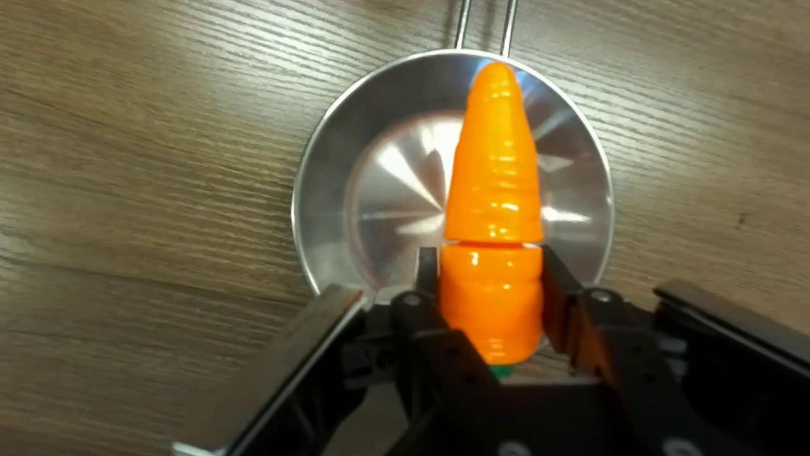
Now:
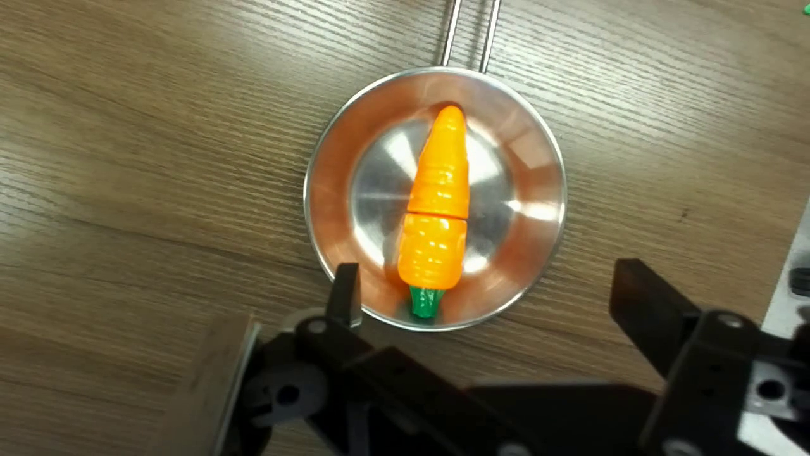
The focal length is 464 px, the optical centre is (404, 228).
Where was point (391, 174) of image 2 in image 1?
[398, 184]
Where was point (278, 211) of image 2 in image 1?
[260, 235]
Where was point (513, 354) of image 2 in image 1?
hidden
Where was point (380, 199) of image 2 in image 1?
[385, 216]
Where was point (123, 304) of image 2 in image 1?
[59, 363]
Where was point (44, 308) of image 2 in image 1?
out of view
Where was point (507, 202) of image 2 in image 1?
[542, 213]
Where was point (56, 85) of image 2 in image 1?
out of view
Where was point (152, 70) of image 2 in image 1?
[100, 68]
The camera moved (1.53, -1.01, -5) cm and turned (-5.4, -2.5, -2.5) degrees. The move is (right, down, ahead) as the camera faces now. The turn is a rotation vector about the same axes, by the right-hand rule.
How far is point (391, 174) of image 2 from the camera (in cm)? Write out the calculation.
Match in image 1: (398, 184)
Lens distortion: small
With the camera's turn undone = (398, 184) rotated by (5.4, 2.5, 2.5) degrees = (421, 140)
Disparity in y = 140 − 174 = -34 px
Pixels from centre = 140 − 228 = -88 px
Depth = (focal length × move down − pixels from centre × move ahead) / disparity = (464 × (-1.01) − (-88) × (-5)) / (-34) = (-468.64 − 440) / (-34) = -908.64 / (-34) = 26.7 cm
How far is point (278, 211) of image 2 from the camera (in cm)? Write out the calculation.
Match in image 1: (260, 235)
Lens distortion: small
With the camera's turn undone = (260, 235) rotated by (5.4, 2.5, 2.5) degrees = (282, 186)
Disparity in y = 186 − 211 = -25 px
Pixels from centre = 186 − 228 = -42 px
Depth = (focal length × move down − pixels from centre × move ahead) / disparity = (464 × (-1.01) − (-42) × (-5)) / (-25) = (-468.64 − 210) / (-25) = -678.64 / (-25) = 27.1 cm
